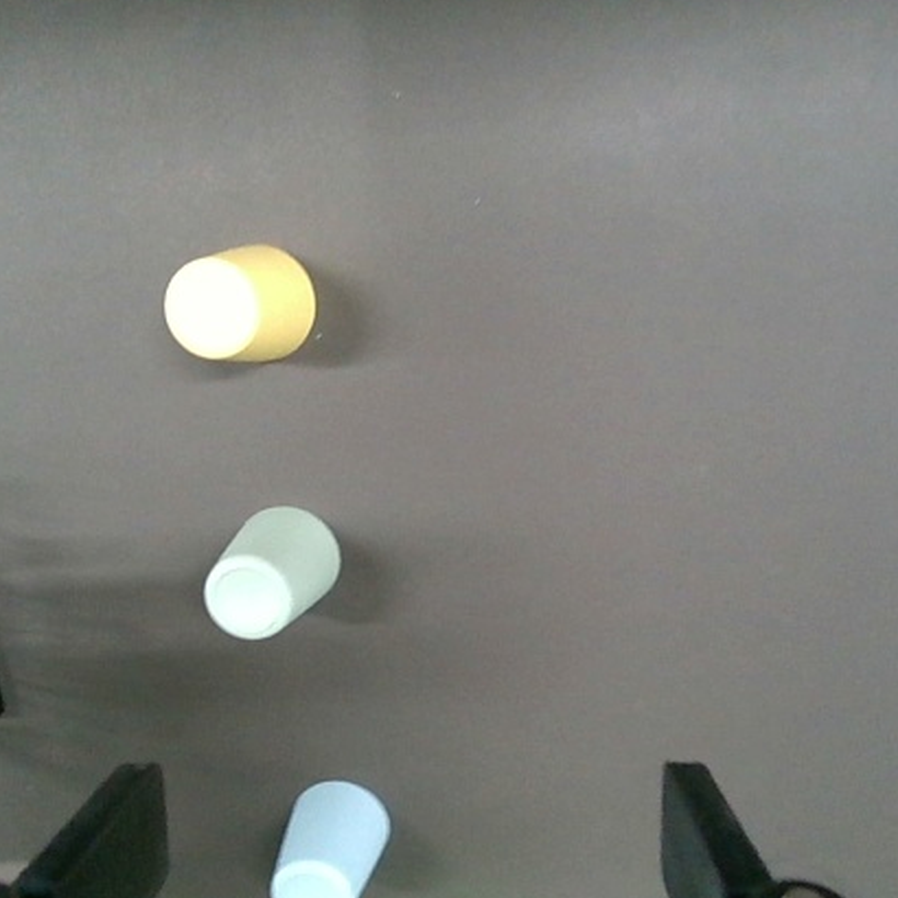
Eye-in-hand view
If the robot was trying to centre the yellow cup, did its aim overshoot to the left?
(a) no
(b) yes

(a)

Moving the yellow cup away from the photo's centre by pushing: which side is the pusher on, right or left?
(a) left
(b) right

(b)

